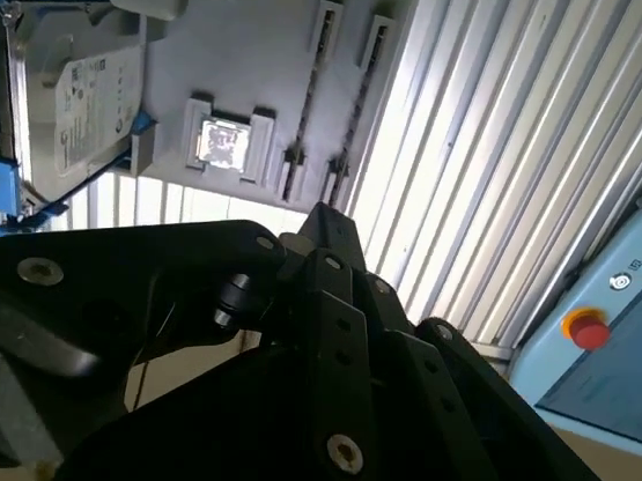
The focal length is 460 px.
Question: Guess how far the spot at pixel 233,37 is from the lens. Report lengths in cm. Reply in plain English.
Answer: 31.7 centimeters.

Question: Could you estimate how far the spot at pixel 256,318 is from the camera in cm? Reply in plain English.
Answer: Approximately 10.9 centimeters.

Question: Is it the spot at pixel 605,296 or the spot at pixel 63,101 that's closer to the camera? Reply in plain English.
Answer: The nearer one is the spot at pixel 63,101.

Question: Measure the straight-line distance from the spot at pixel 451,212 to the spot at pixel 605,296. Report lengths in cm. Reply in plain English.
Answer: Roughly 15.2 centimeters in a straight line.

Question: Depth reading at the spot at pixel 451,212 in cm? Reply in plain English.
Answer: Somewhere near 39.1 centimeters.

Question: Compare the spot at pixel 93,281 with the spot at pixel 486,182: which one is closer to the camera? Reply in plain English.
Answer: The spot at pixel 93,281 is nearer the lens.

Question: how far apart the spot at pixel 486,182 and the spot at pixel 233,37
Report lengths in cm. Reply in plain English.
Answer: Roughly 22.6 centimeters in a straight line.

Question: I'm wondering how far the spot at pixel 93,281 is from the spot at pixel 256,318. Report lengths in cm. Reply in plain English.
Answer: Around 4.3 centimeters.

